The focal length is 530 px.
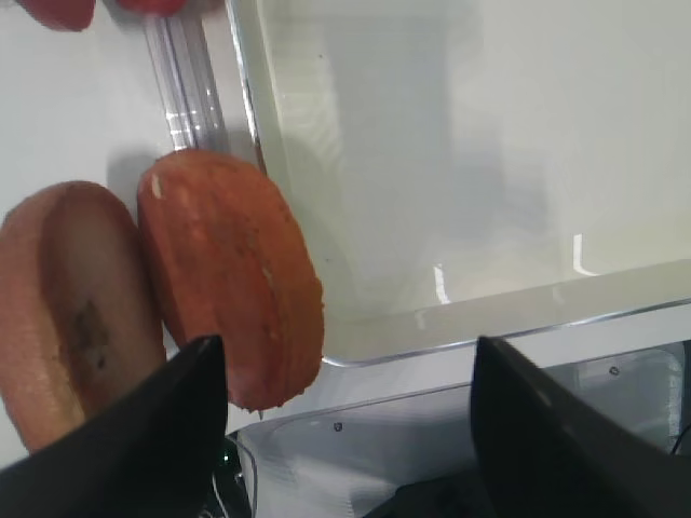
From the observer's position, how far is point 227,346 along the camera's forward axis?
178 millimetres

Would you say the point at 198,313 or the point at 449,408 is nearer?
the point at 198,313

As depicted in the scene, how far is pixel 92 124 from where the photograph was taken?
21.3 centimetres

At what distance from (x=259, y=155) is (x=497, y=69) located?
10.8 centimetres

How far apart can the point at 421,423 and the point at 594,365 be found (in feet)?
0.595

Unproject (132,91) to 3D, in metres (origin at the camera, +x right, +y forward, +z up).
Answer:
(-0.085, 0.212, 0.057)

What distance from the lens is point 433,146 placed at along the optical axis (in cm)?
23.2

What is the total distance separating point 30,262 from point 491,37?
188mm

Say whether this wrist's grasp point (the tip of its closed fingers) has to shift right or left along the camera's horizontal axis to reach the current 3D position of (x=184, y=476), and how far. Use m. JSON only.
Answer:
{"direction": "left", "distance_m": 0.030}

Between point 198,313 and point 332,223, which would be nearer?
point 198,313

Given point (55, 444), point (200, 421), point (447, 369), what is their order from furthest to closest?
point (447, 369)
point (200, 421)
point (55, 444)

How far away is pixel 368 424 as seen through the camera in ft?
1.684

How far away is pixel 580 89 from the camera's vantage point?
0.763 feet

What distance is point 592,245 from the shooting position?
25.4cm

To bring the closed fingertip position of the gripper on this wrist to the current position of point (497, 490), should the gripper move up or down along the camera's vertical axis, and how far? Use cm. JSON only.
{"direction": "down", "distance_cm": 2.2}

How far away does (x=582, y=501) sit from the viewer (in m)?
0.069

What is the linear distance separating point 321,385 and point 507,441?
0.555 feet

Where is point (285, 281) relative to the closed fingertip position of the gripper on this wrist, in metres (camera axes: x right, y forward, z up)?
(-0.018, 0.028, 0.015)

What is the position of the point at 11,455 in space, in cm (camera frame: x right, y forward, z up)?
(-15.6, 24.8, -10.3)

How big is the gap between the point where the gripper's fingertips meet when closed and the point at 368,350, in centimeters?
11.6

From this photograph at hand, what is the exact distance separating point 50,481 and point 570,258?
0.238 metres

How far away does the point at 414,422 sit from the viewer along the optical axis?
1.694 feet

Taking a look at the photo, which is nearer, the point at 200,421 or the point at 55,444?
the point at 55,444

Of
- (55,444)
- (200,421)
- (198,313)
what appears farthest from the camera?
(198,313)

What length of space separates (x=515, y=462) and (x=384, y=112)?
0.161 meters

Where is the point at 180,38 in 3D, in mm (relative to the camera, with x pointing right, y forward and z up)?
(-65, 208, 77)

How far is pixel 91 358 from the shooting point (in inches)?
5.87
